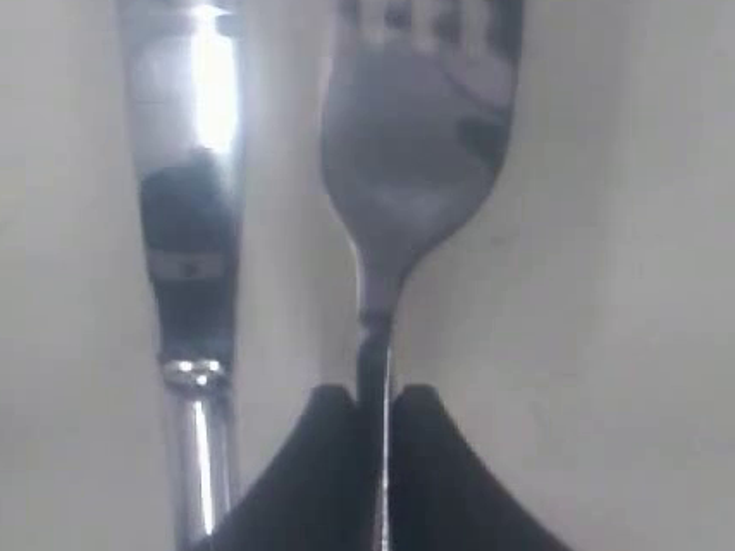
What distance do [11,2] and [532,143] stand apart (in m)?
0.078

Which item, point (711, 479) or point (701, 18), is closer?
point (701, 18)

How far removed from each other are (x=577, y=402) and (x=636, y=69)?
0.056m

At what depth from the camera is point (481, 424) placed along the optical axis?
0.145m

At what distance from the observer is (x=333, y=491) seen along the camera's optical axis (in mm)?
87

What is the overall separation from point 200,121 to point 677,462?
3.89 inches

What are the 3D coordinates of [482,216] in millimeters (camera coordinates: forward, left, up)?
(132, -18, 9)

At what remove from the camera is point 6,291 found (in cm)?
13.3

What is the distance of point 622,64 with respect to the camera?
12.5 cm

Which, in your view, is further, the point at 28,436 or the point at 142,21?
the point at 28,436

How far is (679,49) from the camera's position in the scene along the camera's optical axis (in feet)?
0.410

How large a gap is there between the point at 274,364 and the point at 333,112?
0.140 feet

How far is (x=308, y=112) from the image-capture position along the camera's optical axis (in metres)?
0.124

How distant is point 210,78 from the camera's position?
4.77 inches

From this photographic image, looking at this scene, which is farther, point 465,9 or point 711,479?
point 711,479

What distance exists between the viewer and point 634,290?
13.8cm

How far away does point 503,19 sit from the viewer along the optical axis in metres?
0.120

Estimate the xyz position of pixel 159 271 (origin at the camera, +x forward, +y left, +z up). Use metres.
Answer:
(0.131, 0.032, 0.001)

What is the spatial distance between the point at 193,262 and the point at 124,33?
0.035m

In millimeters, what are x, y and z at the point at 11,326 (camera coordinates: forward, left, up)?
(135, 56, -8)

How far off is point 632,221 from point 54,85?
0.295 ft
